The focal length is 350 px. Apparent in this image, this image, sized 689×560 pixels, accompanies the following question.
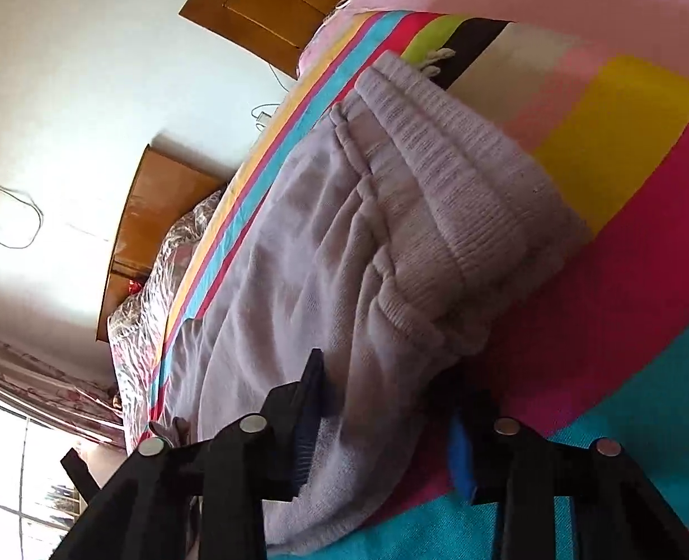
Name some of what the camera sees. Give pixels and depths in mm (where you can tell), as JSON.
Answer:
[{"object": "lilac knit pants", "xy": [329, 241]}, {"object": "ribbed waistband", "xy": [446, 167], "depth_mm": 101}]

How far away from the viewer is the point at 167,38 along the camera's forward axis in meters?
1.10

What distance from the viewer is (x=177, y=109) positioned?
52.92 inches

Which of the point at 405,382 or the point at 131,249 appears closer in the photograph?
the point at 405,382

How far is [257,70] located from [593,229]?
5.317ft

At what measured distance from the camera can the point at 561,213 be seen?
0.08 meters

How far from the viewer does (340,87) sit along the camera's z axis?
29.8cm

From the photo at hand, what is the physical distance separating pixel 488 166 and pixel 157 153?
5.662 feet

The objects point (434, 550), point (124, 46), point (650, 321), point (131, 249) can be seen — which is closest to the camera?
point (650, 321)

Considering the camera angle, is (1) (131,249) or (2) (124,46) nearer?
(2) (124,46)

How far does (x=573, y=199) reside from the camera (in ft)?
0.32

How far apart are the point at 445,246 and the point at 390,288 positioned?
19 mm

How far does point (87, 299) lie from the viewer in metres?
1.86

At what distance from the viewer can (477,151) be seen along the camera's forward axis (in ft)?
0.32

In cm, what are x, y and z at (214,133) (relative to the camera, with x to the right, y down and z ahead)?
(-64.0, -69.7, 148.0)

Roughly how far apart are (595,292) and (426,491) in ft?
0.29

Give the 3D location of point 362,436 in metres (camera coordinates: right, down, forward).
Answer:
(0.005, 0.048, 0.099)

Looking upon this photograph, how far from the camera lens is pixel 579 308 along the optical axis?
0.09 metres
